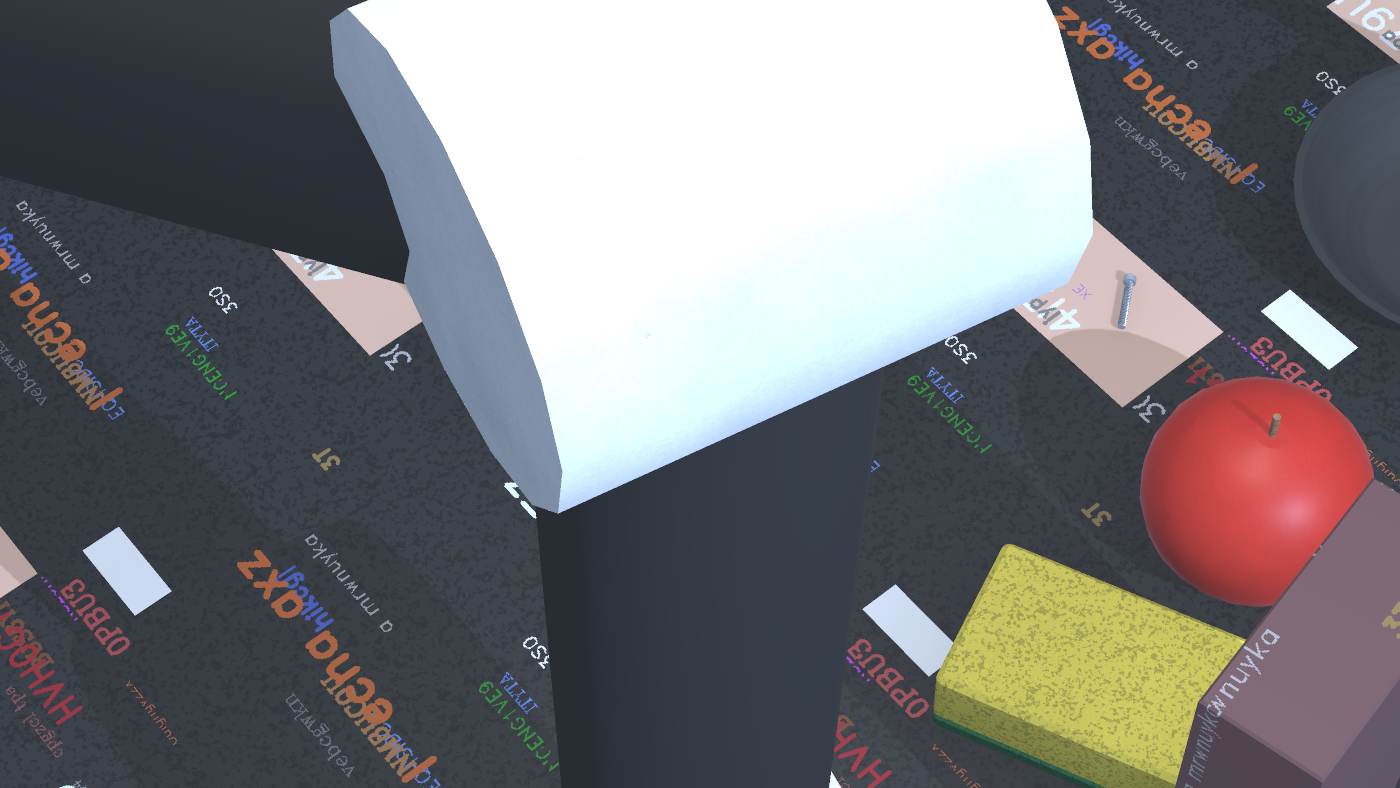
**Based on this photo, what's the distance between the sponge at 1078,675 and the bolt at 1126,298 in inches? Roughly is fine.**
~7 inches

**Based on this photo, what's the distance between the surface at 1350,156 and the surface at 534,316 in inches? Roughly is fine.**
~27 inches

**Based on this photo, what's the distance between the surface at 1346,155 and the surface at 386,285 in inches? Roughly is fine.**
~14 inches

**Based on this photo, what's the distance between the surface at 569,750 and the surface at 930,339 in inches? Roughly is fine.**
~8 inches

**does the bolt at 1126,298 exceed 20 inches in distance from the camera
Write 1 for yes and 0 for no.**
1

